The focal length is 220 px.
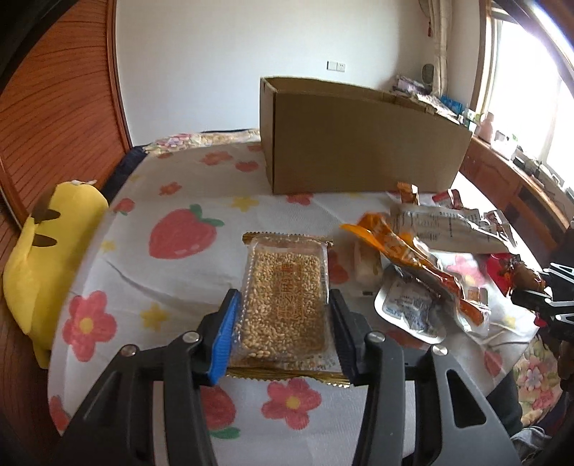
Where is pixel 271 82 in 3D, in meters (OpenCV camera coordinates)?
(-0.026, -0.280, 0.325)

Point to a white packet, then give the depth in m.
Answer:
(448, 222), 0.191 m

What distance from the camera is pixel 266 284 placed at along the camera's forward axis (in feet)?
0.373

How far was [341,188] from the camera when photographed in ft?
0.840

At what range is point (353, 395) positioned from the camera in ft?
0.349

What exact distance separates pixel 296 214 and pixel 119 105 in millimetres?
998

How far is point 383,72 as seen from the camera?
145.2cm

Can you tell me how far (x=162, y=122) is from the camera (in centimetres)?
149.6

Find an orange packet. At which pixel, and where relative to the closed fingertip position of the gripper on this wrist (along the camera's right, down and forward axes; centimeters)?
(412, 265), offset (9.7, -1.4, 1.6)

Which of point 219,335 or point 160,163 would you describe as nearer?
point 219,335

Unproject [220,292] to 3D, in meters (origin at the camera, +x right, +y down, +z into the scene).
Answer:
(-0.049, 0.042, 0.158)

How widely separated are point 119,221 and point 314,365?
254mm

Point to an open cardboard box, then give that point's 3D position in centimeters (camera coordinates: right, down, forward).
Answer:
[359,143], at (7.9, -10.1, 21.2)

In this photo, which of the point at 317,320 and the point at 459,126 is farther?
the point at 459,126

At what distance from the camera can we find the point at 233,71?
1.331 m

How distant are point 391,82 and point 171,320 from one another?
2328 millimetres

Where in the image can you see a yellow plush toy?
(46,257)

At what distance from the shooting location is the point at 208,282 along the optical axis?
0.537ft

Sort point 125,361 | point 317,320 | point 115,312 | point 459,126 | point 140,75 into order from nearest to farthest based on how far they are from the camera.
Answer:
point 125,361, point 317,320, point 115,312, point 459,126, point 140,75

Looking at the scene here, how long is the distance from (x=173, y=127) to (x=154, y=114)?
0.732 feet

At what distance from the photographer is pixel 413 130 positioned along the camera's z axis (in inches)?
7.97
